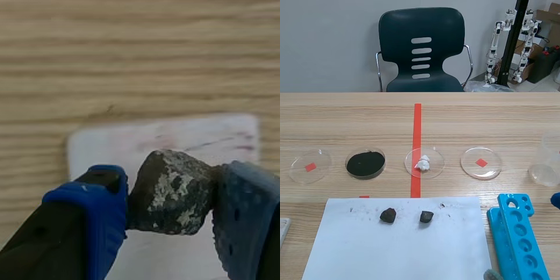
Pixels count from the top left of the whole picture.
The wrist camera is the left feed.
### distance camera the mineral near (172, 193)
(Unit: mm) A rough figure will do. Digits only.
121

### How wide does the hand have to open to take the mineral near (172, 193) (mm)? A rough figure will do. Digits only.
22

